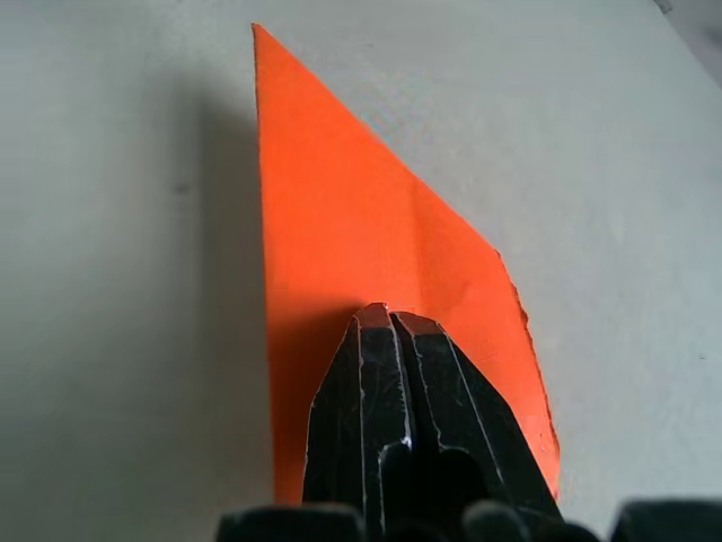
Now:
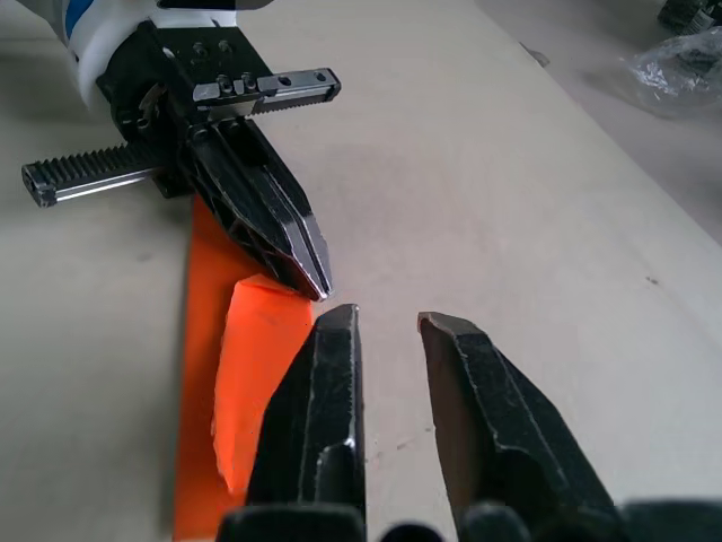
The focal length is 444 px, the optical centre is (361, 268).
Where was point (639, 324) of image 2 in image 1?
out of view
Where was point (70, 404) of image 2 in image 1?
[75, 397]
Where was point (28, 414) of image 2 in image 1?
[17, 407]
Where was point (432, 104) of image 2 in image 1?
[534, 49]
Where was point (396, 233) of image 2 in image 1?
[495, 207]
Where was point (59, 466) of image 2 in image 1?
[55, 488]
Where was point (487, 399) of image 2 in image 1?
on the gripper
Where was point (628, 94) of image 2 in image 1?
out of view
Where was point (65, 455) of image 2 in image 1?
[65, 472]
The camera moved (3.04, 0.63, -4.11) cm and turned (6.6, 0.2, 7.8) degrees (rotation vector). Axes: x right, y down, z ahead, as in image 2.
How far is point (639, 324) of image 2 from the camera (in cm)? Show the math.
Match in image 1: out of view, so can't triangulate
Depth by eye ≈ 20.0 cm
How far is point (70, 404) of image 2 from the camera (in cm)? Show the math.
Match in image 1: (75, 397)
Lens distortion: small
Without the rotation = (75, 397) rotated by (-6.6, -0.2, -7.8) degrees = (84, 495)
Shift in y = 495 − 404 = 91 px
Pixels from centre = 495 − 268 = 227 px
Depth = (focal length × move down − pixels from centre × move ahead) / shift = (444 × 0.63 − 227 × (-4.11)) / 91 = (279.72 − (-932.97)) / 91 = 1212.69 / 91 = 13.3 cm
